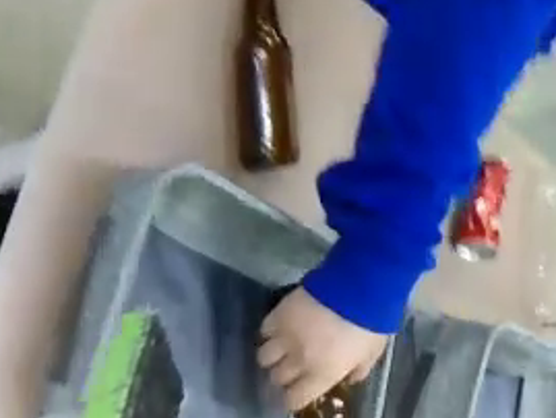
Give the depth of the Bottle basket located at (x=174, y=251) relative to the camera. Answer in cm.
62.3 cm
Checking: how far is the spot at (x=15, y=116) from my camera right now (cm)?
147.0 cm
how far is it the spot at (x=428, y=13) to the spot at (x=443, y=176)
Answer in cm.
12.4 cm
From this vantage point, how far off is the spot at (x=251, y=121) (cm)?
66.0 cm
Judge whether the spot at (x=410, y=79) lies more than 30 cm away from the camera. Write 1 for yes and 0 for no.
1
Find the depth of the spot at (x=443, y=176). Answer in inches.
21.7 in
